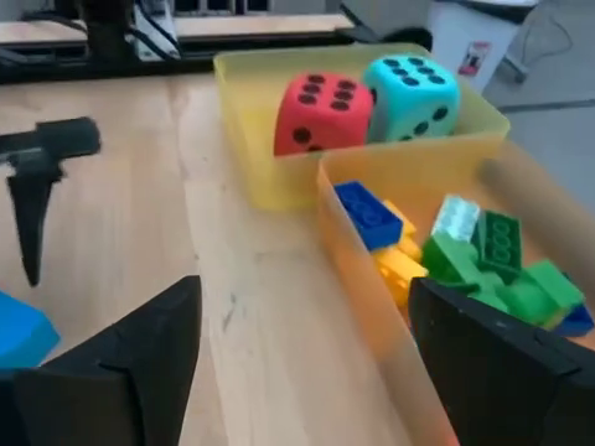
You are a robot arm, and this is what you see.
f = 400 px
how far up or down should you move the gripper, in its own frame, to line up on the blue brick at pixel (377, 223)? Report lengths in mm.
Down 43mm
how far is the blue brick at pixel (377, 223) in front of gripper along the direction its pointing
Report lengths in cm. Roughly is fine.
17cm
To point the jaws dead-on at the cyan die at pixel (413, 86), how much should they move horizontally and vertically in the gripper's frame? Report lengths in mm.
Right 120mm; up 46mm
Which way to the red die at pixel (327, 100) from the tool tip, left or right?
Right
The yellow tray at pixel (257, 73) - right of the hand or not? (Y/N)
N
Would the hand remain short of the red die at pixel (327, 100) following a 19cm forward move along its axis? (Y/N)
Y
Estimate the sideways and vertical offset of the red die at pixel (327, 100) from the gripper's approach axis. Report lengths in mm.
Right 37mm; up 34mm
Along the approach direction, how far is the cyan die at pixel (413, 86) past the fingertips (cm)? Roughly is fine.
30cm
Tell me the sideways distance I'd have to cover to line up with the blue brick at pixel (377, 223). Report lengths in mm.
Right 64mm
